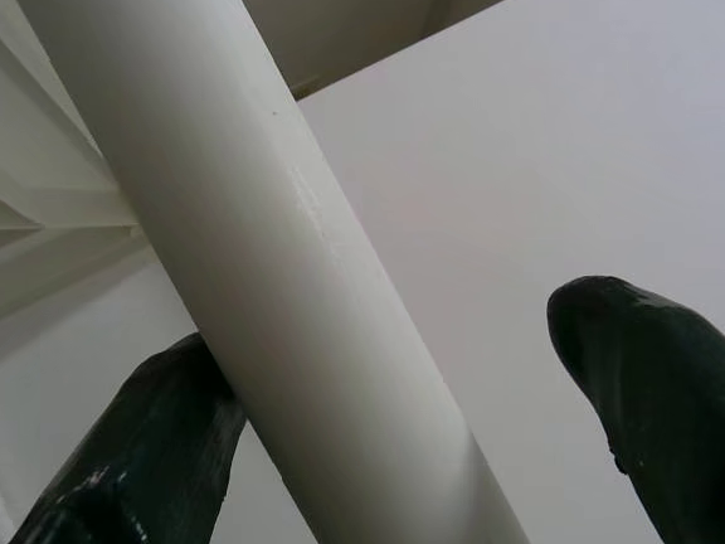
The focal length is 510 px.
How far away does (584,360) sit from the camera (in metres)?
0.085

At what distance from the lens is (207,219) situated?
0.231 feet

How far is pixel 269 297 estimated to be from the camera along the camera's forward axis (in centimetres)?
7.0

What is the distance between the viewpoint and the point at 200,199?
0.070 metres

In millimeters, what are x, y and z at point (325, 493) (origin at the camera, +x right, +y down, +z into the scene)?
(-5, 32, 73)

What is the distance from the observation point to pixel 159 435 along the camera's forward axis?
6.4 centimetres

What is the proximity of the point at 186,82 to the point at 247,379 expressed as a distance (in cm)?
4.2

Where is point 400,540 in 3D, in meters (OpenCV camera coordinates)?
(0.005, 0.038, 0.071)

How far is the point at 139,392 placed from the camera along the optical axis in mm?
71

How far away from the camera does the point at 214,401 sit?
0.239ft

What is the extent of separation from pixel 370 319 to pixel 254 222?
2.1 centimetres

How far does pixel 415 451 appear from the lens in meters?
0.072

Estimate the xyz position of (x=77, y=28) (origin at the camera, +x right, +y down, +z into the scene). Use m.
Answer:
(-0.040, -0.034, 0.072)

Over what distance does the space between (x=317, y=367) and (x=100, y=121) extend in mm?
47

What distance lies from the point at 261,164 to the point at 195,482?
44 millimetres

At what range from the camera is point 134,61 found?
0.232 ft

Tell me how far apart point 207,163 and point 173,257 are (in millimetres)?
15
